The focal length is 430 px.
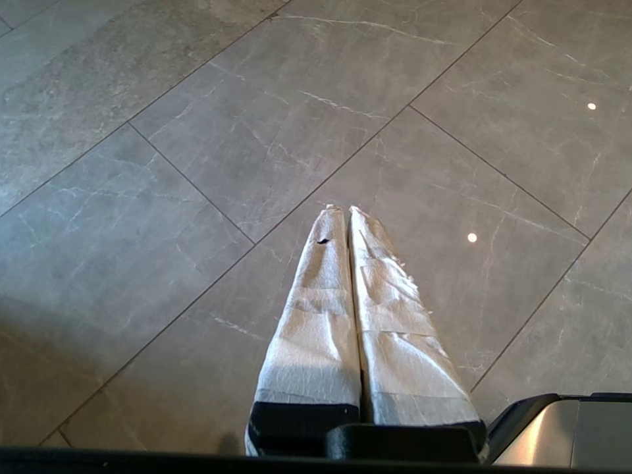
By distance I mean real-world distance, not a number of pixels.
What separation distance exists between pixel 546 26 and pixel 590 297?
596 mm

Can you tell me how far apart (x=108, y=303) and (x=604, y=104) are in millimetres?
993

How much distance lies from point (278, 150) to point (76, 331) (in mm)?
463

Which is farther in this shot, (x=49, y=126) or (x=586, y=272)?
(x=49, y=126)

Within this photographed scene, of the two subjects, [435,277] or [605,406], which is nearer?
[605,406]

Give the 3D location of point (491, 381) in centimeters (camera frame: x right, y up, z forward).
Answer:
(26.7, -22.0, 65.1)

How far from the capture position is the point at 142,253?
722mm

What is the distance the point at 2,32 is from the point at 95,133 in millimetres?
372

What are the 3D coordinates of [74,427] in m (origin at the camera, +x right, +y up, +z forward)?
(-0.359, -0.284, 0.617)

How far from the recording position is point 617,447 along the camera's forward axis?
0.391 metres

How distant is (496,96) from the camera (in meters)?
0.857

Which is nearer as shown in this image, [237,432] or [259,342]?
[237,432]

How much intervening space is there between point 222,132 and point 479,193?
1.607 ft

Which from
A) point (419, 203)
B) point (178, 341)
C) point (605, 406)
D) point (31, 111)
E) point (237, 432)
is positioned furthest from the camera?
point (31, 111)

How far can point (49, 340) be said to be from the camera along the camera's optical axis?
0.664 m

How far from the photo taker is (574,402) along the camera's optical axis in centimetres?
40.4

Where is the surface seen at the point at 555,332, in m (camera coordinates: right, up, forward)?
(0.380, -0.152, 0.681)

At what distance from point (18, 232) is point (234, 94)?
47.0 centimetres

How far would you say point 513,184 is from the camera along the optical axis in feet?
2.566

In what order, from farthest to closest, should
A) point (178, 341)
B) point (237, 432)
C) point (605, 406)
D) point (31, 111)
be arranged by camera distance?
point (31, 111) → point (178, 341) → point (237, 432) → point (605, 406)

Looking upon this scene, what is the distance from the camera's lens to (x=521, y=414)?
41.3 centimetres

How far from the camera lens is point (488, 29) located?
923mm

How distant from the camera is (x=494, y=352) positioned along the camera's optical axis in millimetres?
668
